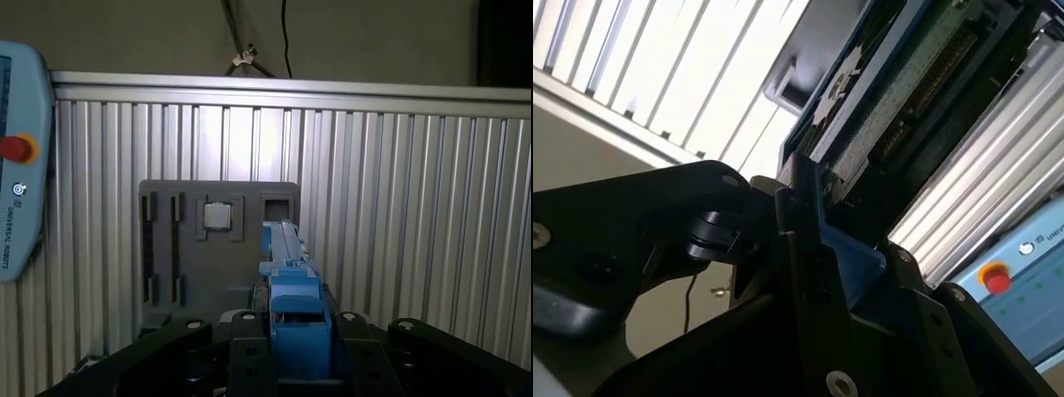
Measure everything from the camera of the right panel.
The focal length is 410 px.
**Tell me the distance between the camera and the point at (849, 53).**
About 19.7 cm.

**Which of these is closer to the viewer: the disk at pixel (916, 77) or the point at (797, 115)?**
The disk at pixel (916, 77) is closer.

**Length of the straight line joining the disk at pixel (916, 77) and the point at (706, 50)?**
The distance is about 30.7 cm.

